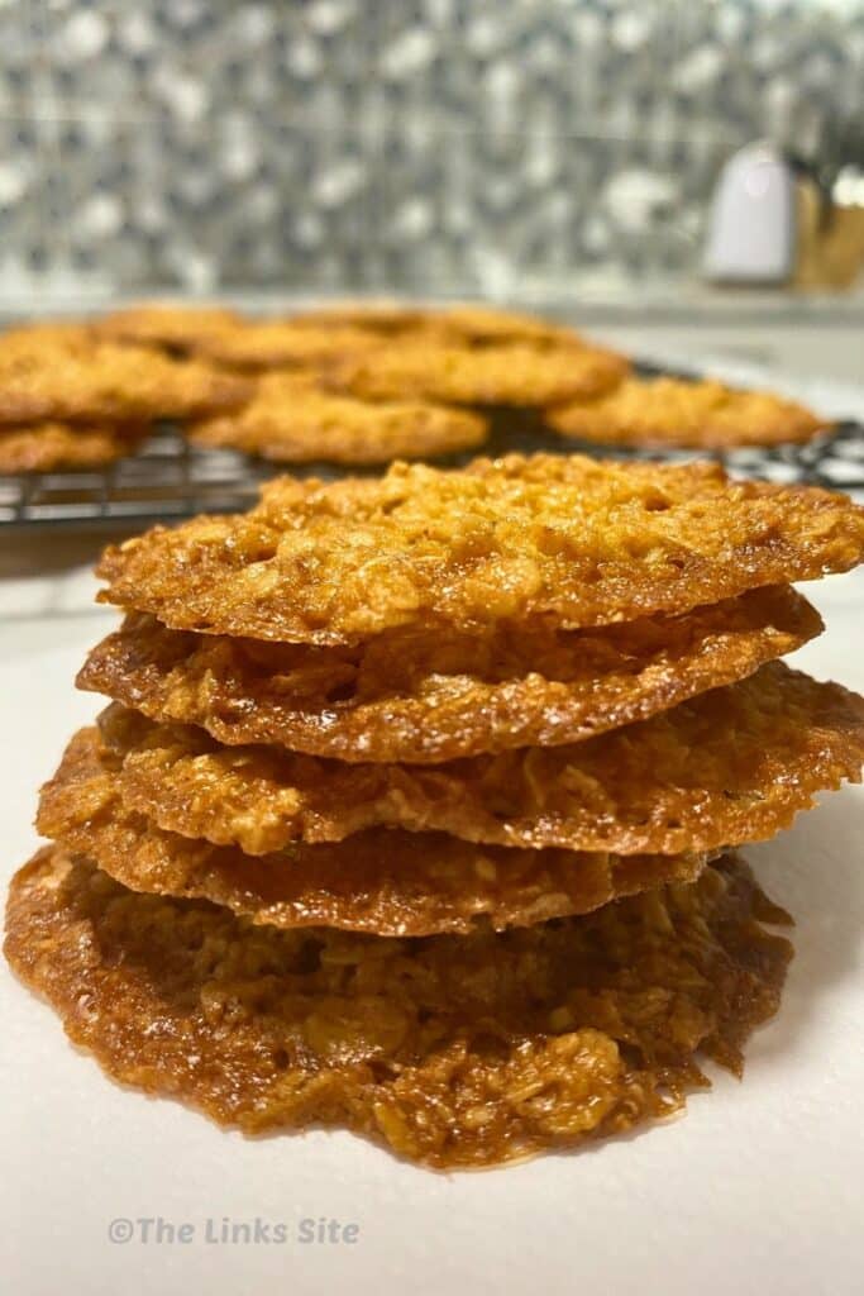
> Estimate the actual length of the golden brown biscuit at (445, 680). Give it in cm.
It's 7.8 centimeters long.
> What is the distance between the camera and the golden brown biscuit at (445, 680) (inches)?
The depth is 7.6 inches.
